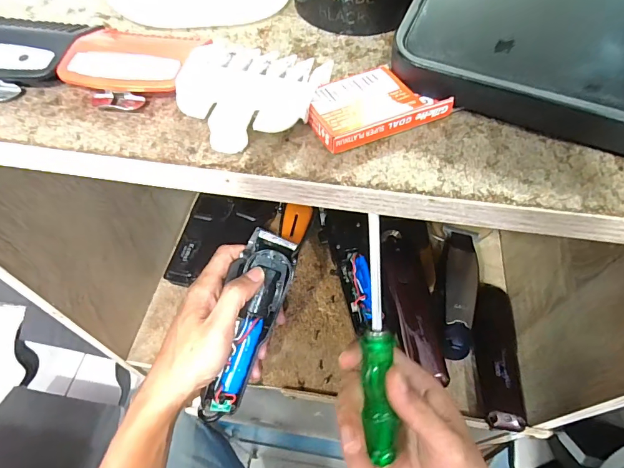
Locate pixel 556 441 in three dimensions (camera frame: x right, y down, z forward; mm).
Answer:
(661, 560, 1061)

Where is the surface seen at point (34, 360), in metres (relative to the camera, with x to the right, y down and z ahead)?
(-0.758, 0.345, 1.074)

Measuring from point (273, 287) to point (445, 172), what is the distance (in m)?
0.26

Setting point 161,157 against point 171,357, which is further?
point 171,357

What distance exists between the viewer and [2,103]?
14.6 centimetres

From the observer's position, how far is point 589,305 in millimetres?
286

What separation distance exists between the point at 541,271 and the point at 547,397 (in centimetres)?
10.7

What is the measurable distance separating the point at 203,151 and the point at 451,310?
323 millimetres

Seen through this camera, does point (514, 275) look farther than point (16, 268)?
Yes

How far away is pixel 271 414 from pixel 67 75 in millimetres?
540

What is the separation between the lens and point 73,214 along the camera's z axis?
286 millimetres

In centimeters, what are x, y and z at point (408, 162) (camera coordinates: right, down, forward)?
(3.2, -2.4, 13.2)

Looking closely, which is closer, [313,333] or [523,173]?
[523,173]

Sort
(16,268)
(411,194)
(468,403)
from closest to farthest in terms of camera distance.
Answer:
(411,194) < (16,268) < (468,403)

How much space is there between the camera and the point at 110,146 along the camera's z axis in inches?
5.30

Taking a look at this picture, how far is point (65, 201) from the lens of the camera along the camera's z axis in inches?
10.83

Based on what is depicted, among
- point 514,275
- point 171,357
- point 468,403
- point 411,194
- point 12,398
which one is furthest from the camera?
point 12,398

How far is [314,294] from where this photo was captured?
0.43m

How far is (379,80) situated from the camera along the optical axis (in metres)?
0.14

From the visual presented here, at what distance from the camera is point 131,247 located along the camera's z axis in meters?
0.37

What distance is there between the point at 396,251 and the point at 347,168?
0.926ft

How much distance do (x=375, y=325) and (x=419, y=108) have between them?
16.4cm

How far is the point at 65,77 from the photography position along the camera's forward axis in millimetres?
143
